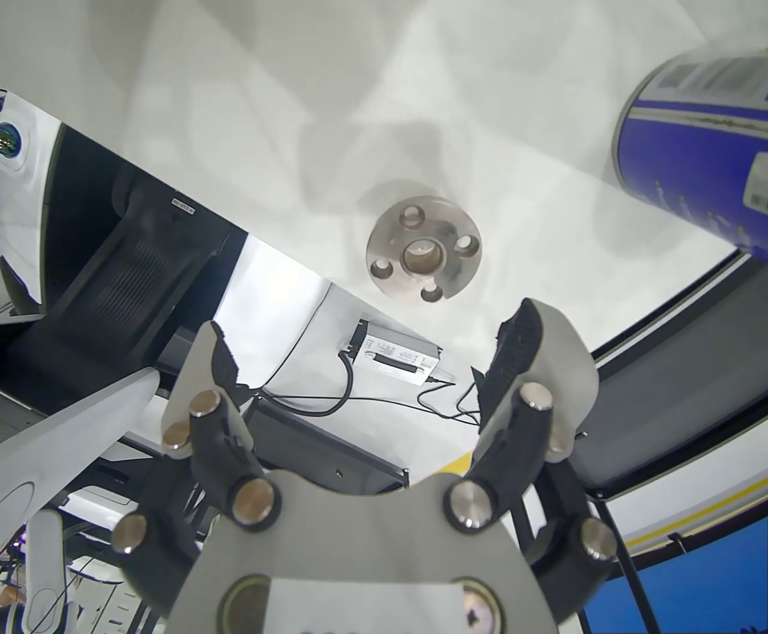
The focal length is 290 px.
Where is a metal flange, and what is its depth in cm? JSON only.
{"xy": [392, 242], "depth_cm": 14.0}
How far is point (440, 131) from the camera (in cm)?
12.7
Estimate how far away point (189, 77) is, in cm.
12.2
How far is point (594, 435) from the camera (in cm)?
53.1
